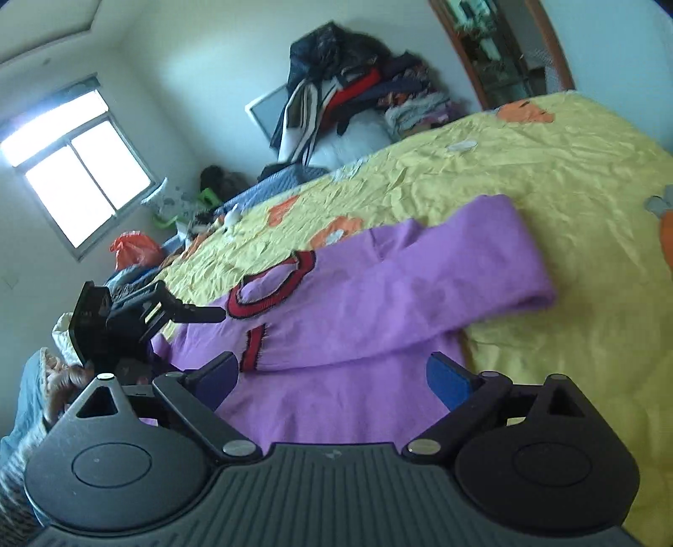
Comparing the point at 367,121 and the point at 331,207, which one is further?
the point at 367,121

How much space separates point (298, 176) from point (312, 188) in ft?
1.241

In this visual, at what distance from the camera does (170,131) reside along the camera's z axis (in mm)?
2693

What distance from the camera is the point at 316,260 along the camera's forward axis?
428mm

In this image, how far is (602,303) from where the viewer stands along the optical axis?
0.156m

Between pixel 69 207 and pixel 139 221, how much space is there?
68.7 cm

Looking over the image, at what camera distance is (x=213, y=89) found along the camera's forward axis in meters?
2.376

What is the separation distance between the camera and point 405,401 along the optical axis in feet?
0.661

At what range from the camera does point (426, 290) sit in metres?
0.257

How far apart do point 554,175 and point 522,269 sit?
7.01 inches

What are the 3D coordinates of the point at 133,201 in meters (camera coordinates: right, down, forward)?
(-1.765, -0.707, 2.298)

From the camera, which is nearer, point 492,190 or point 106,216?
point 492,190

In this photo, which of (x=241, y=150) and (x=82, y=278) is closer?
(x=82, y=278)

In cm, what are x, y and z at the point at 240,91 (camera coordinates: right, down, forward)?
(-82.9, -169.7, 234.1)

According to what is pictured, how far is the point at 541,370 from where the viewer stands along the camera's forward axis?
15.7 centimetres

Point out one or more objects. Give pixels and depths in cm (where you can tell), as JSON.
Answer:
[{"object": "bright window", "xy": [80, 168]}, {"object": "yellow bedspread", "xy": [525, 176], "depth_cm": 30.6}, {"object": "orange bag", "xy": [134, 248], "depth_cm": 155.3}]

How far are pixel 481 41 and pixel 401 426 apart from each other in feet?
14.312

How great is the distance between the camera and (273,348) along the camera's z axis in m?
0.330
